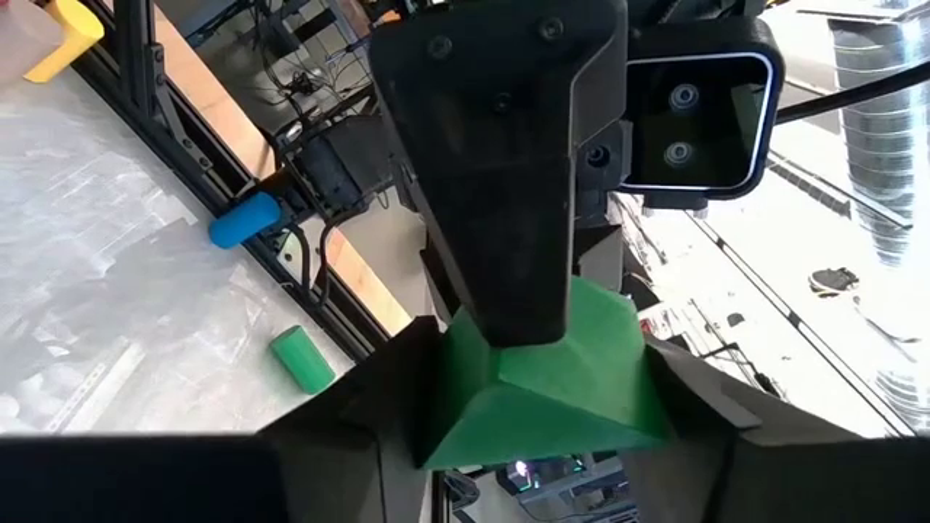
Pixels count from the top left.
If something struck the blue cylinder at [253, 215] on its left as seen in the photo, would the blue cylinder at [253, 215] move toward the edge or the middle of the frame? the middle
If the box drawn around the blue cylinder at [253, 215] is expanded until it covers the green block at [557, 398] too, which vertical edge of the box stays where it was, the left or right one? left
